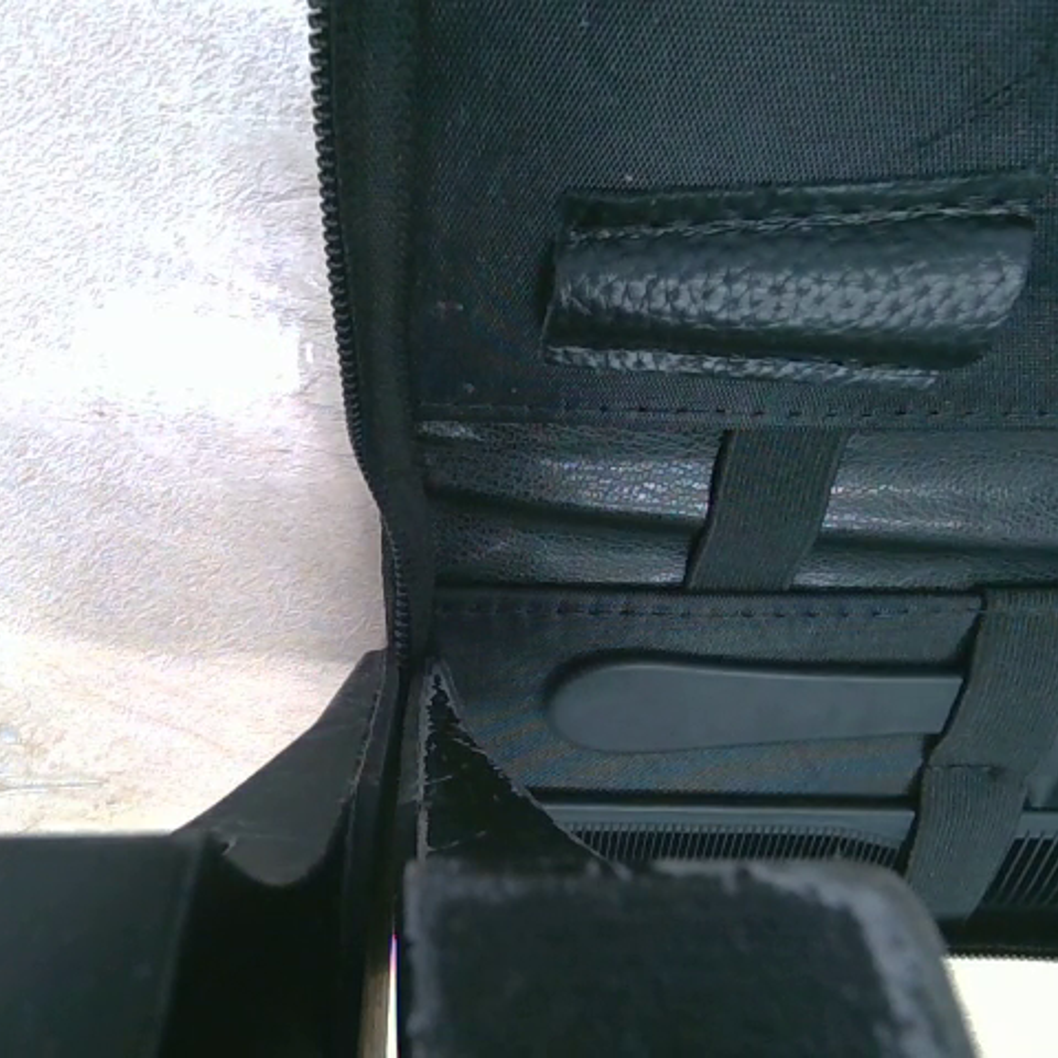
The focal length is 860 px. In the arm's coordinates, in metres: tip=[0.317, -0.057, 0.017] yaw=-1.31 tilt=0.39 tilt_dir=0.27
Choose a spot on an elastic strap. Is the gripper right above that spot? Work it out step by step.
Elastic strap: pixel (1030, 640)
Spot straight below the gripper: (409, 652)
Offset right in the image ≈ 0.106 m
Offset up in the image ≈ 0.009 m
Image right, in the arm's axes = (cos(yaw), sin(yaw)) = (cos(-1.31), sin(-1.31)) = (0.258, -0.966)
Image up, in the arm's axes = (-sin(yaw), cos(yaw)) = (0.966, 0.258)
Move = offset right × image right + offset up × image up = 0.106 × (0.258, -0.966) + 0.009 × (0.966, 0.258) = (0.036, -0.100) m
Goal = tip + move = (0.317, -0.057) + (0.036, -0.100) = (0.353, -0.157) m
Distance to move = √(0.036² + (-0.100)²) = 0.106 m
Lined up (within 0.02 m)? 0.106 ≥ 0.02, so no
